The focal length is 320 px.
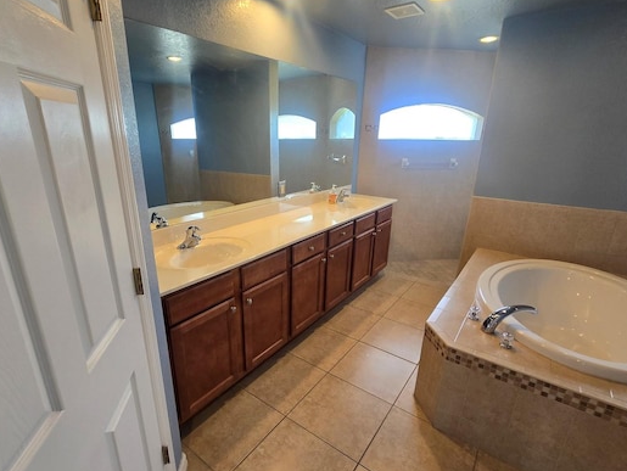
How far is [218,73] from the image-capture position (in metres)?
1.96

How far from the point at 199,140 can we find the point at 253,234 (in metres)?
0.66

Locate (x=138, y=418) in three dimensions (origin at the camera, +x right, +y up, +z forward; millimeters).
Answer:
(-530, -550, 926)

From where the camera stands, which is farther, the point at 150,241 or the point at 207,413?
the point at 207,413

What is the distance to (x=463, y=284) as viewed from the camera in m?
2.16

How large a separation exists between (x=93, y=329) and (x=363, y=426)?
1457 millimetres

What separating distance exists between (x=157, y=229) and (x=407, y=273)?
8.65 ft

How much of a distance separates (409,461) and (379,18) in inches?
111

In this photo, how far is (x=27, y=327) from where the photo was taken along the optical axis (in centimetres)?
48

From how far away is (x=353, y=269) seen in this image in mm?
2733

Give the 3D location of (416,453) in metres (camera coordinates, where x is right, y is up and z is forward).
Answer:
(0.49, -1.04, 1.54)

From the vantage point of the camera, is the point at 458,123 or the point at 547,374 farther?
the point at 458,123

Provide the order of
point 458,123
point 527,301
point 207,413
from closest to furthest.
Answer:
point 207,413 < point 527,301 < point 458,123

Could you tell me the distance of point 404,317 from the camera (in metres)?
2.69

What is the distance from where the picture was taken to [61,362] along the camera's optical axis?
1.81ft

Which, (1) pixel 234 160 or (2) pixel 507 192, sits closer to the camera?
(1) pixel 234 160

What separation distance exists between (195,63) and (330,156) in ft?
5.13

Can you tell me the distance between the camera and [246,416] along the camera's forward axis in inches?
65.4

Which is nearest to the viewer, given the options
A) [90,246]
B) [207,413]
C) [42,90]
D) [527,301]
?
[42,90]

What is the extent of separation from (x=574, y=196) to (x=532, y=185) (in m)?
0.26

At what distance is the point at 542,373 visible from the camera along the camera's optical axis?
1415 millimetres

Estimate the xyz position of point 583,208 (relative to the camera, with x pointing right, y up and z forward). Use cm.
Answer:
(191, 19, 242)

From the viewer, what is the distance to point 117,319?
81 cm
